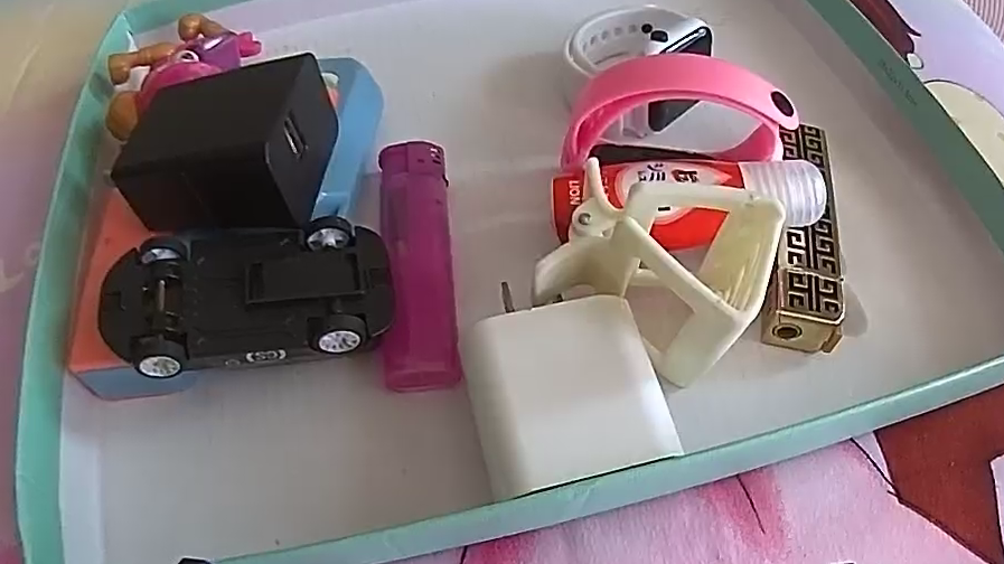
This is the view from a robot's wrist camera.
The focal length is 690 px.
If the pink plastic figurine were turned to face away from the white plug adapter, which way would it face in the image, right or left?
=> left
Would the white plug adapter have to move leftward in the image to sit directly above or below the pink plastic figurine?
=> yes
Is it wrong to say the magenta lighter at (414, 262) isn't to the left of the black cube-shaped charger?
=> no
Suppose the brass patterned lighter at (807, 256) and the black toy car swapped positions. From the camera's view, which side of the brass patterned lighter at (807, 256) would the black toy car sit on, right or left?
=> right
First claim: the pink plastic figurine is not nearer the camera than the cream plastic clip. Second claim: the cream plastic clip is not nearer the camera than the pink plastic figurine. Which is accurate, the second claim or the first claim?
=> the first claim
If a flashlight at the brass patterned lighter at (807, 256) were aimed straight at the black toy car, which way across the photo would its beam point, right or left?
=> left
